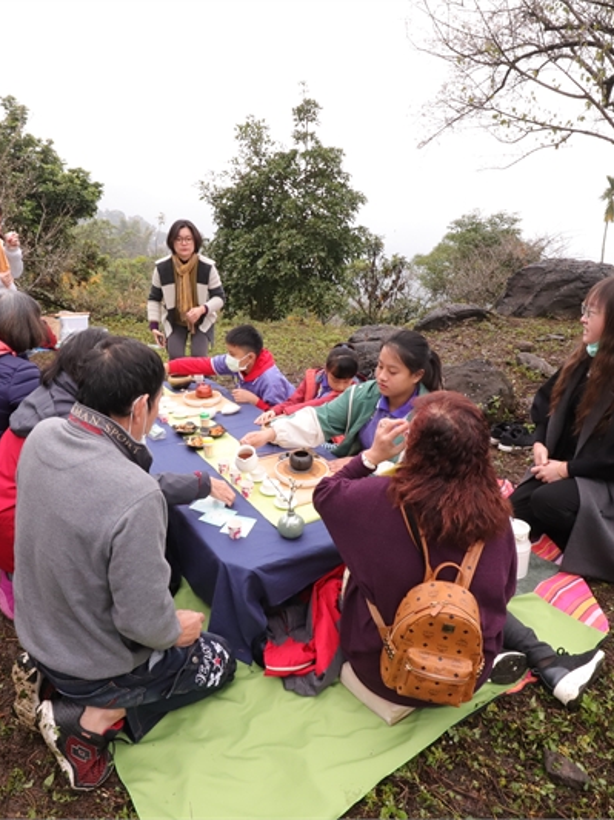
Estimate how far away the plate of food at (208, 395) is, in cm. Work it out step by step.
Edges: (182, 401), (229, 401)
Real span: about 36.6 cm
Span in the image = 229 - 182 = 47 px
Focal length: about 520 px
Depth = focal length * real span / span in the image = 520 * 36.6 / 47 = 404.9 cm
